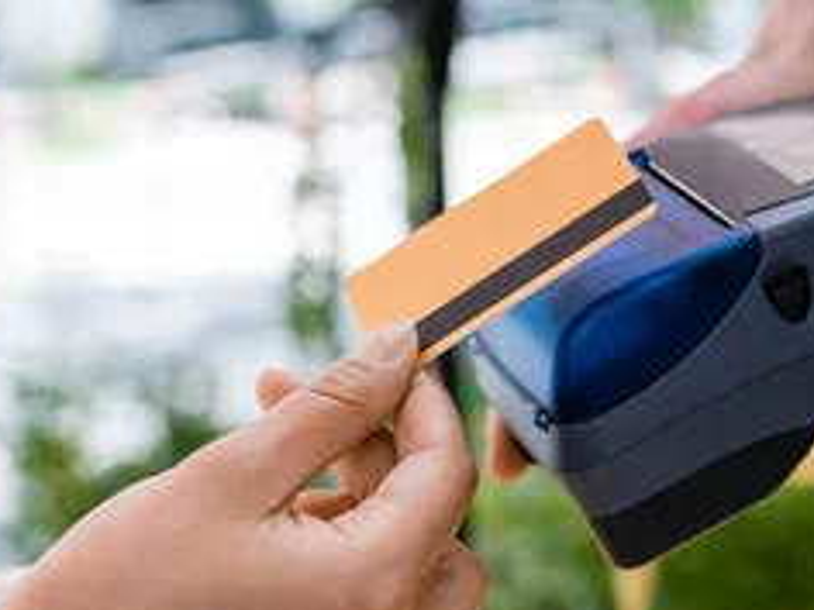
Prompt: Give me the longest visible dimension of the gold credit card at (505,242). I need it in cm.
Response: close to 8.1 cm

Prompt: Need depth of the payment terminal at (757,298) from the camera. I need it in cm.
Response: The camera is 73.7 cm from the payment terminal at (757,298).

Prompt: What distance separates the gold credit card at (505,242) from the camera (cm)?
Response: Roughly 72.6 cm from the viewpoint.

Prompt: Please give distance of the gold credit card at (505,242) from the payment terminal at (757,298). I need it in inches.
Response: ~2.7 in

